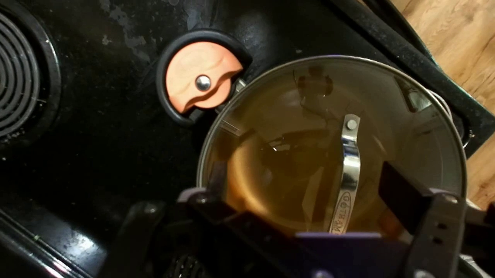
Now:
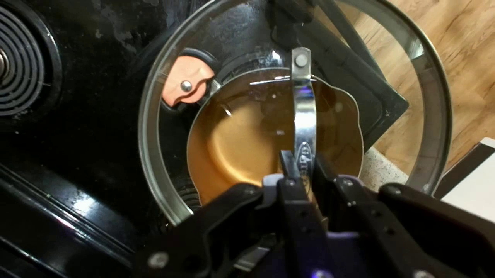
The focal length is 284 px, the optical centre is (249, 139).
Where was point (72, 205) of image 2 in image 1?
[65, 250]
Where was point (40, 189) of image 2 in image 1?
[27, 229]
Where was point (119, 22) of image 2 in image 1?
[130, 26]
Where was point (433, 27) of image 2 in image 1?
[467, 47]
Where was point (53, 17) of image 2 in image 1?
[53, 21]
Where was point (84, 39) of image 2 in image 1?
[89, 46]
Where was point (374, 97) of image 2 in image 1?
[452, 112]
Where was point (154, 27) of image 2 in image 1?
[172, 31]
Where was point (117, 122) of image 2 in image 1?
[124, 146]
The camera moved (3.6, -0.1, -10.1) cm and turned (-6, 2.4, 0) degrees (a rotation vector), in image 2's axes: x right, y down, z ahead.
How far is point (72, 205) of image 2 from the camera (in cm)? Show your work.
In image 1: (65, 250)
Lens distortion: small
Without the rotation = (65, 250) rotated by (6, -2.4, 0) degrees = (54, 220)
Shift in x = 54 - 72 = -18 px
Pixels from centre = 54 - 249 = -195 px
Depth = (focal length · move right - pixels from centre · move ahead) / shift = (284 · 3.6 - (-195) · (-10.1)) / (-18) = (1022.4 - 1969.5) / (-18) = -947.1 / (-18) = 52.6 cm
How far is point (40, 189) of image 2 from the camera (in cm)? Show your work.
In image 1: (27, 229)
Lens distortion: small
Without the rotation = (27, 229) rotated by (6, -2.4, 0) degrees = (14, 200)
Shift in x = 14 - 40 = -26 px
Pixels from centre = 14 - 249 = -235 px
Depth = (focal length · move right - pixels from centre · move ahead) / shift = (284 · 3.6 - (-235) · (-10.1)) / (-26) = (1022.4 - 2373.5) / (-26) = -1351.1 / (-26) = 52.0 cm
